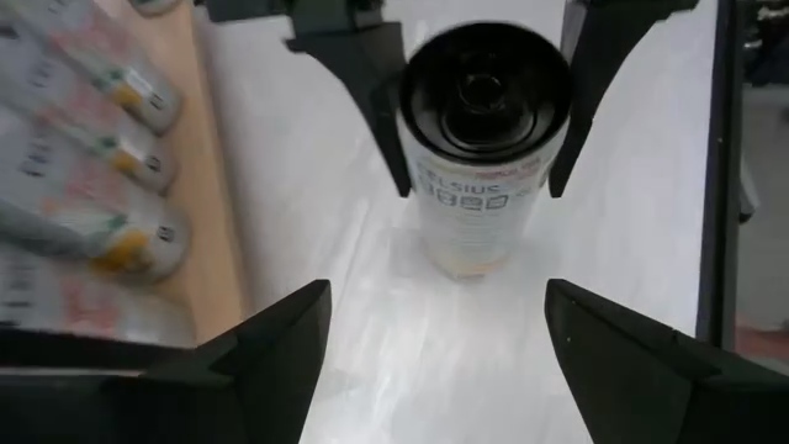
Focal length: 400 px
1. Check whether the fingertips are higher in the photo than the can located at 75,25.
no
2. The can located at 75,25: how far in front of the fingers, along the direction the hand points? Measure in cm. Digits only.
15.0
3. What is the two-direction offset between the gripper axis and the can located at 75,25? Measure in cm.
left: 19.2 / up: 8.5
